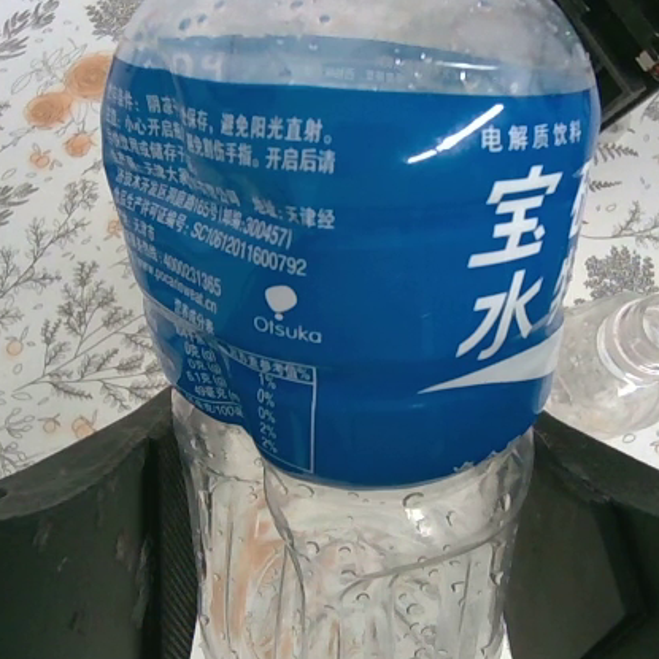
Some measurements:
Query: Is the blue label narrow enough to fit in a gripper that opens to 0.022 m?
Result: No
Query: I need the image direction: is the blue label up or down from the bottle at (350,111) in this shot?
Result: Down
